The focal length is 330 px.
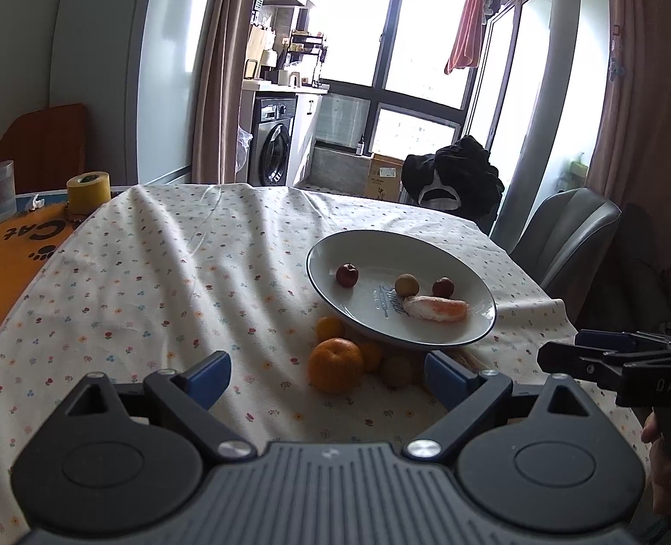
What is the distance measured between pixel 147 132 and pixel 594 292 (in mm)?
1865

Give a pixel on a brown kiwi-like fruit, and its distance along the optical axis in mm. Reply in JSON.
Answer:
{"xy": [396, 371], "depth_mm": 249}

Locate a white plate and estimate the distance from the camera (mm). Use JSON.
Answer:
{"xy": [420, 252], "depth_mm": 407}

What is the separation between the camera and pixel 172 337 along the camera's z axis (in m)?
0.252

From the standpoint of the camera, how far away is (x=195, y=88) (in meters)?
1.006

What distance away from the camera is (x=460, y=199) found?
49.27 inches

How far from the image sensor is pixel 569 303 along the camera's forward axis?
1.105m

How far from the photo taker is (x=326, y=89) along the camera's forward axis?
256.5 cm

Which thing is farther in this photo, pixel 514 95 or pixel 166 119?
pixel 514 95

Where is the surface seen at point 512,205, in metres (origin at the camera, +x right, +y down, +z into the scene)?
(0.795, -0.303, 1.277)

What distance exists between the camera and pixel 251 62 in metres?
1.470

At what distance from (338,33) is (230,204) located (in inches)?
109.55

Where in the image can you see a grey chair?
(568, 243)

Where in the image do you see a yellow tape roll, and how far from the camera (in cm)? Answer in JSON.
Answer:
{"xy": [89, 193], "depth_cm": 39.3}

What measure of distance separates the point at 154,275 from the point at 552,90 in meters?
1.499

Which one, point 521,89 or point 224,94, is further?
point 521,89

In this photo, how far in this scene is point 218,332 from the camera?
0.859 ft

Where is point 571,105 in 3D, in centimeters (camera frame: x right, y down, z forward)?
(100.8, -71.1, 96.6)

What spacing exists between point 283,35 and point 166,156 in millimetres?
2163

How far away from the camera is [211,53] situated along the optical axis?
957mm

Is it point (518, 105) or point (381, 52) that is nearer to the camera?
point (518, 105)
